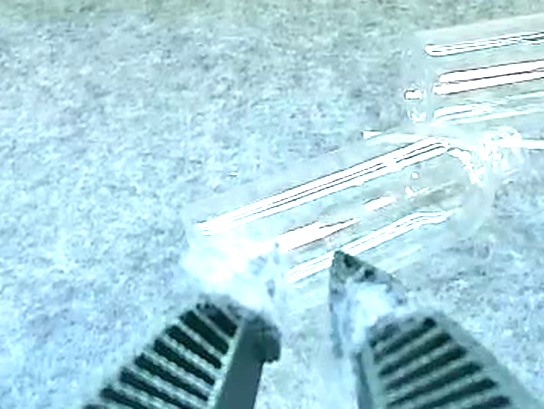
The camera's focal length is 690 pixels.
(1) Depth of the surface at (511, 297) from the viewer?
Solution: 21.8 centimetres
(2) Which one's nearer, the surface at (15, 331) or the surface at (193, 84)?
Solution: The surface at (15, 331)
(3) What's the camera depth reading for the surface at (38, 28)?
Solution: 32.2 centimetres
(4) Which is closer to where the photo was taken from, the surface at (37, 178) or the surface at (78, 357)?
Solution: The surface at (78, 357)
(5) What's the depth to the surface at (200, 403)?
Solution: 9.7 centimetres
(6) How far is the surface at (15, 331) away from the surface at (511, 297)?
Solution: 15.7 centimetres
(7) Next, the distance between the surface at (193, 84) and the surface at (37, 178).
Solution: 7.3 centimetres
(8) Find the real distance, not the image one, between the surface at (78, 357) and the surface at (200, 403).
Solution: 13.2 centimetres
